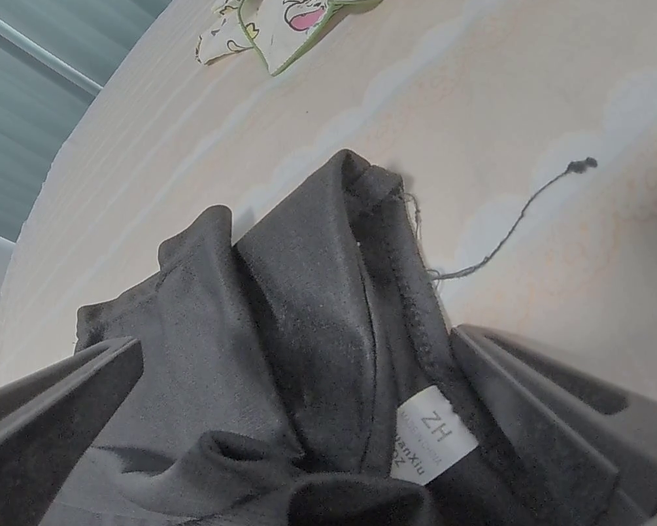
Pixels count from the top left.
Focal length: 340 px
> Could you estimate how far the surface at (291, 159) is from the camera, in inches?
6.0
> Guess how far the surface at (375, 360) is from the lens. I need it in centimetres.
9.4
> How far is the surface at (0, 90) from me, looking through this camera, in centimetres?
102.9
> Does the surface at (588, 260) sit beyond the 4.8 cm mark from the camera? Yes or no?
Yes
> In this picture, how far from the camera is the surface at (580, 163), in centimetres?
8.0
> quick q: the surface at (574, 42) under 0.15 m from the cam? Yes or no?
Yes
